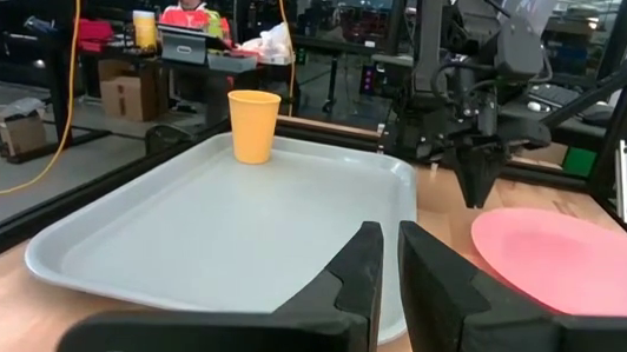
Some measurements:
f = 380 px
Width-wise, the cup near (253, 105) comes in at 6.4 centimeters.
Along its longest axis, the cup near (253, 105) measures 11.6 centimeters.
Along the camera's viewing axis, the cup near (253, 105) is 56.9 centimeters out.
